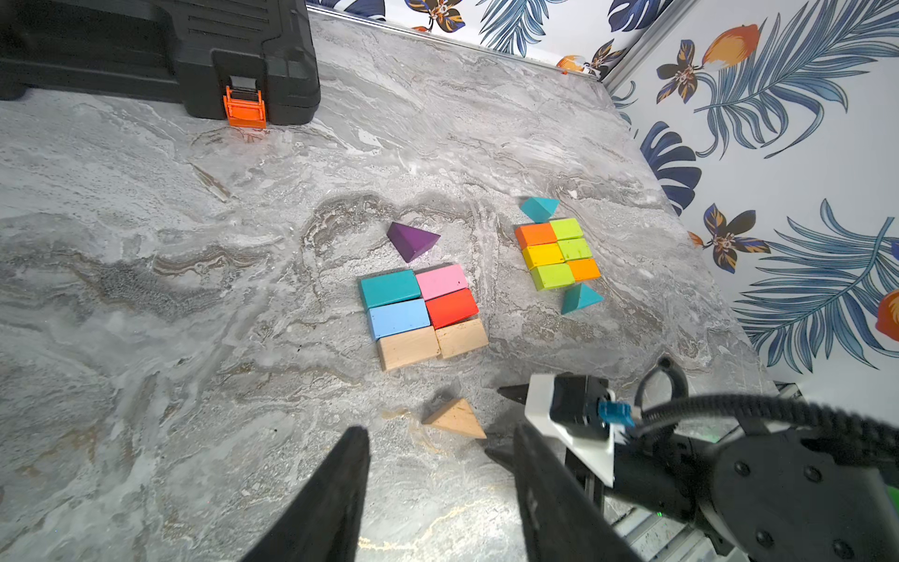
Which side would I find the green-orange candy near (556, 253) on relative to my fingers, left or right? right
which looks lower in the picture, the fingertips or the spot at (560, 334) the fingertips
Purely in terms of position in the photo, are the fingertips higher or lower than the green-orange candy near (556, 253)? lower
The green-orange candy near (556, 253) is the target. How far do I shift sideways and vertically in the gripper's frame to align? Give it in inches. right: 6.4, down: 3.9
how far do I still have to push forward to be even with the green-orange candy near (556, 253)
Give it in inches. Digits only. 13.6
